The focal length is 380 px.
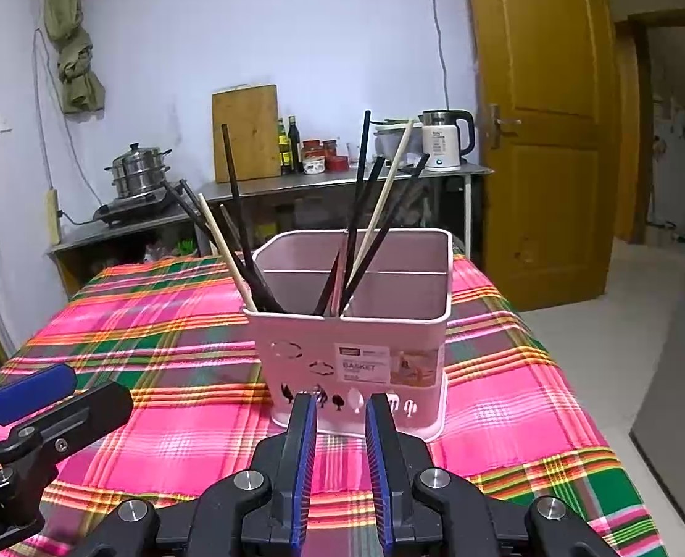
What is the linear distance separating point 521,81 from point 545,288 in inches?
38.90

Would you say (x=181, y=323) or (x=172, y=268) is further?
(x=172, y=268)

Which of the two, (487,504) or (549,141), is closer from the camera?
(487,504)

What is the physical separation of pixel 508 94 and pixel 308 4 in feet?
3.238

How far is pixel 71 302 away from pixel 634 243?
3.574 metres

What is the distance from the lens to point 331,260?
1.085ft

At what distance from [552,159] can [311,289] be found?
5.273 feet

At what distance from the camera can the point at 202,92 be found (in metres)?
1.556

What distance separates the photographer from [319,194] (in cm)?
168.7

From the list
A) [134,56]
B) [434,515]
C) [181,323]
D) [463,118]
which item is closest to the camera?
[434,515]

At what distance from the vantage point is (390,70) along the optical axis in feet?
5.251

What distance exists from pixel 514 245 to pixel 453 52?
987mm

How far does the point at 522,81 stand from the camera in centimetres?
131.6

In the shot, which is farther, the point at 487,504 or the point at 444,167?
the point at 444,167

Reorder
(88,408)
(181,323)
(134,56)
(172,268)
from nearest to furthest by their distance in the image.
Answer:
1. (88,408)
2. (181,323)
3. (172,268)
4. (134,56)

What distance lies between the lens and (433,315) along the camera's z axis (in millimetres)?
275

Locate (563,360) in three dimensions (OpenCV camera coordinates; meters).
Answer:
(0.922, 0.325, 1.369)

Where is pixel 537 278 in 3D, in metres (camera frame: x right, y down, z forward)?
(0.941, -0.016, 1.676)

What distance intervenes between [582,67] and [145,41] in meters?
2.044

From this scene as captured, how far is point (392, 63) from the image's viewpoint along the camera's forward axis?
158.6cm

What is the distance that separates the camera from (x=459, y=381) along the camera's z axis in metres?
0.325

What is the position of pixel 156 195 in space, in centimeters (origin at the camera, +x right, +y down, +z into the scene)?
(-72.2, -33.6, 134.1)

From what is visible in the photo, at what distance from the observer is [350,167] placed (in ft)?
5.400
